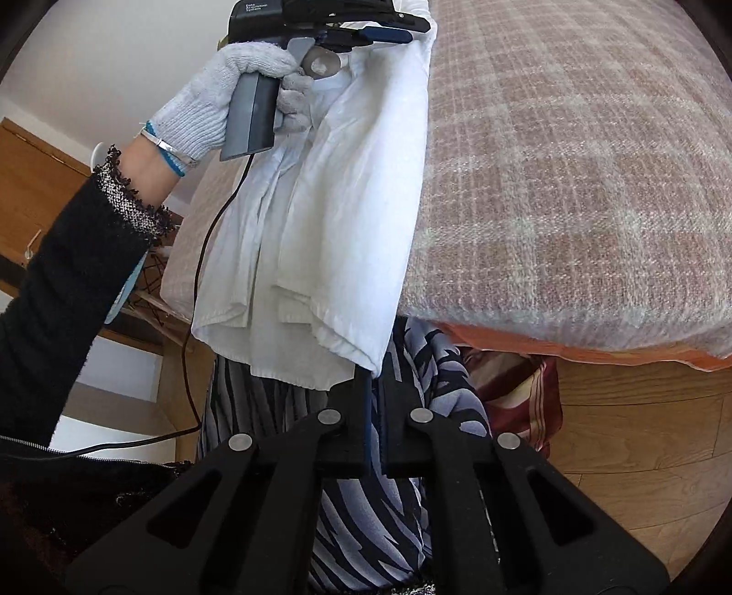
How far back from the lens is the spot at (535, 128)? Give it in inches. 4.4 in
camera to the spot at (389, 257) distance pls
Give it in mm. 133 mm
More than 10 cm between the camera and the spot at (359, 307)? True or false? true
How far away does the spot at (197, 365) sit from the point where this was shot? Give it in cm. 111.7 cm
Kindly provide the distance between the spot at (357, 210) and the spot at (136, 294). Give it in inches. 44.0 in
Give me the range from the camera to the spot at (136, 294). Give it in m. 0.824 m
